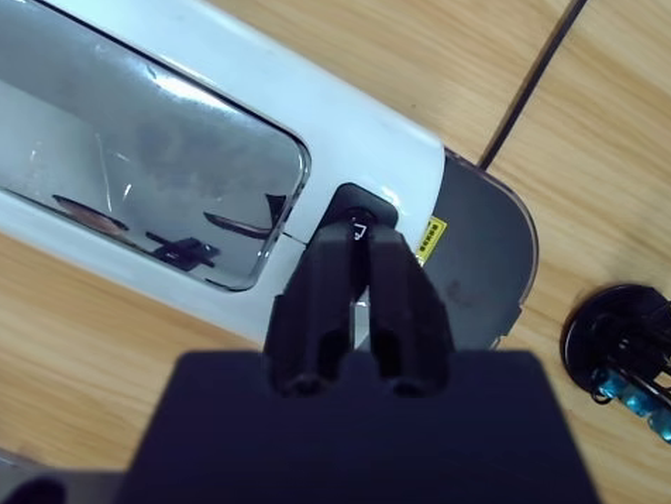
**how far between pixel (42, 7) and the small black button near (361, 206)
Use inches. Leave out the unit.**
3.8

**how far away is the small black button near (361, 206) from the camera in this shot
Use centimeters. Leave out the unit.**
12.0

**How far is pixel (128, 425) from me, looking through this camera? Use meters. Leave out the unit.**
0.372

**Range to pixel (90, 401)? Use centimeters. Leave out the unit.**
36.6

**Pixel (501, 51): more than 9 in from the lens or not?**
yes

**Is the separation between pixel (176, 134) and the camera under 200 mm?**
yes

